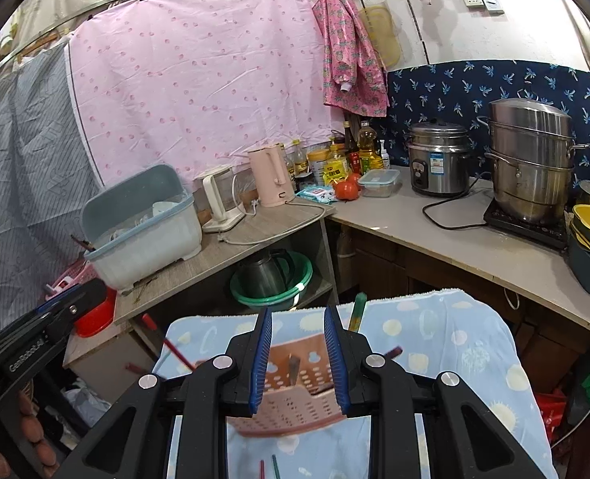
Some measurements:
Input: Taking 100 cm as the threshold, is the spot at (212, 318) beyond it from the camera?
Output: No.
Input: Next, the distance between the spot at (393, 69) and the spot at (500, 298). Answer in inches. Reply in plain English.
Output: From the spot at (393, 69) to the spot at (500, 298) it is 44.7 in.
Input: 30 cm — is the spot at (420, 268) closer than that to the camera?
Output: No.
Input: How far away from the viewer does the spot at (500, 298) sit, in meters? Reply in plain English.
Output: From the viewpoint of this photo, the spot at (500, 298) is 0.465 m away.
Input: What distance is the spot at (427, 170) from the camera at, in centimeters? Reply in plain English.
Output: Looking through the camera, the spot at (427, 170) is about 76.8 cm away.
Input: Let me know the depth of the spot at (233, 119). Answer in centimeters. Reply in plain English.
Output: From the lens, the spot at (233, 119) is about 94.3 cm away.
